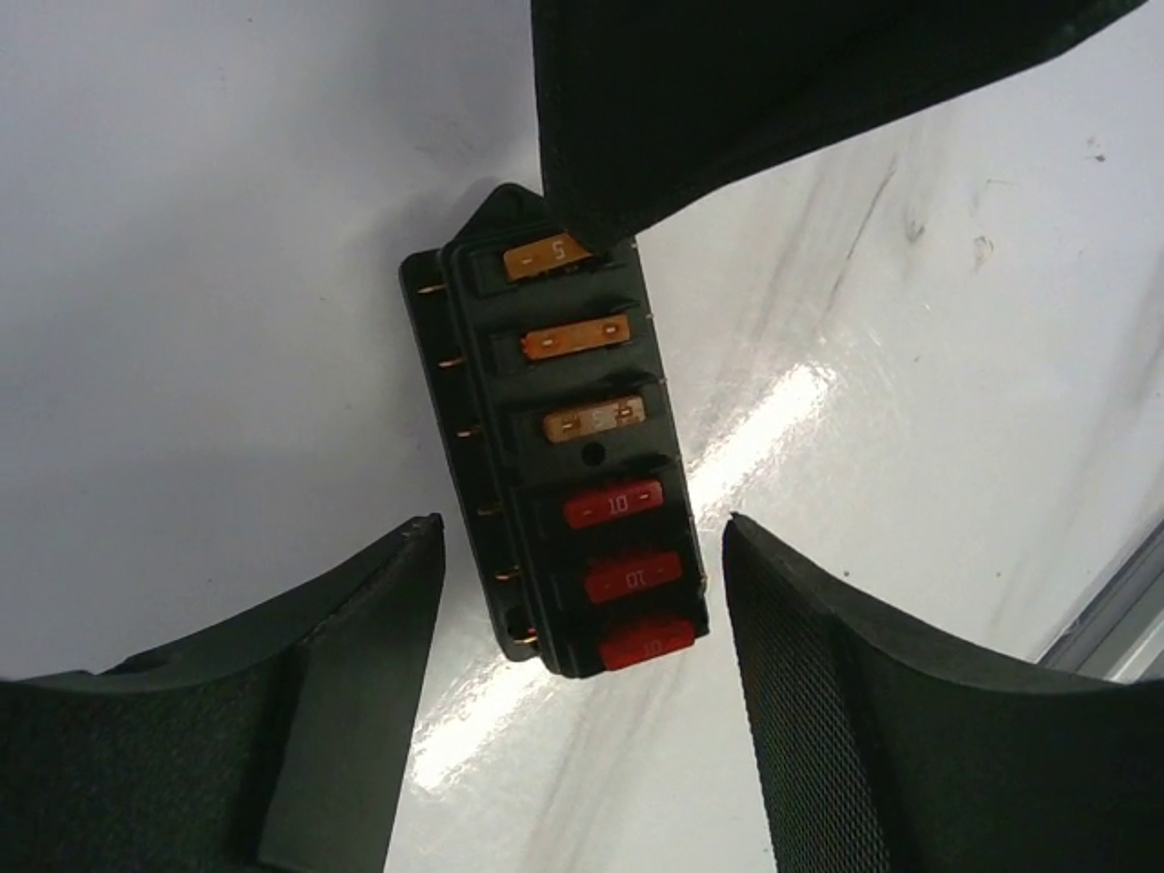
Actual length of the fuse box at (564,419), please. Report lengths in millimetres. 105 mm.
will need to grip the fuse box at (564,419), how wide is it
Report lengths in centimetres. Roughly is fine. 5 cm.
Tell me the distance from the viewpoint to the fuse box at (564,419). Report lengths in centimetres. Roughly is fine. 14 cm.
